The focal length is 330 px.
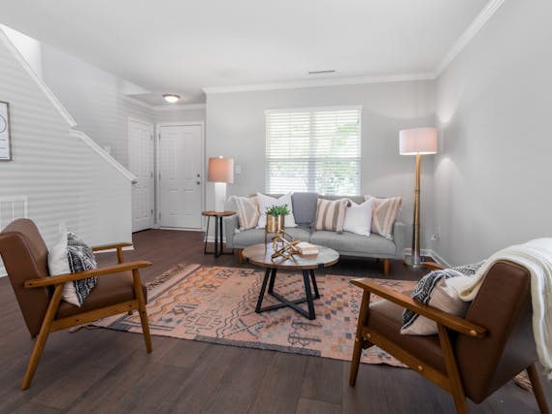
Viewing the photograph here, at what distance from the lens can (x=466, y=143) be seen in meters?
3.43

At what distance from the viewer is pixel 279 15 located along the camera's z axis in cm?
301

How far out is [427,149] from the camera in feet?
12.7

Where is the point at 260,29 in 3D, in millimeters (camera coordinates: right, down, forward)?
(-157, -1761, 3266)

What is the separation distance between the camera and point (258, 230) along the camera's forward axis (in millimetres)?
4143

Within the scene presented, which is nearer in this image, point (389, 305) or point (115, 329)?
point (389, 305)

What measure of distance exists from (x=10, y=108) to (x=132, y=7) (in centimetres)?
177

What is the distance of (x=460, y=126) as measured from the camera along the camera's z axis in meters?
3.59

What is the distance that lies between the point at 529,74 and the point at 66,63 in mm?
5674

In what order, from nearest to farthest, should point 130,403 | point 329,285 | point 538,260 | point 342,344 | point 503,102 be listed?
point 538,260
point 130,403
point 342,344
point 503,102
point 329,285

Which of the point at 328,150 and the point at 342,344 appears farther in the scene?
the point at 328,150

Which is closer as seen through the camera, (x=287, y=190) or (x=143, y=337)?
(x=143, y=337)

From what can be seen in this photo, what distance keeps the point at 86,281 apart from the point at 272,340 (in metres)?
1.20

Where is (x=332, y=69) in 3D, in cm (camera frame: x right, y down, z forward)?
(74, -182, 439)

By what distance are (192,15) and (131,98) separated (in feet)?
11.3

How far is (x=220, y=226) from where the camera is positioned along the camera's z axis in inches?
181

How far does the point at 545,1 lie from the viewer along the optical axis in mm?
2108

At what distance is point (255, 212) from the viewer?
4.32 metres

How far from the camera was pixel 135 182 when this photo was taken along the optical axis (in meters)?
6.03

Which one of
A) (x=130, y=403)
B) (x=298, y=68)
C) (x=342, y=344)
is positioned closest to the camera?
(x=130, y=403)

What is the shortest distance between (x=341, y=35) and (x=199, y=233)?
418cm

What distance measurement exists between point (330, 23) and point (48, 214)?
12.4 feet

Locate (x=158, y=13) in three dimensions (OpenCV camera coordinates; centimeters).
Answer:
(-106, -175, 294)
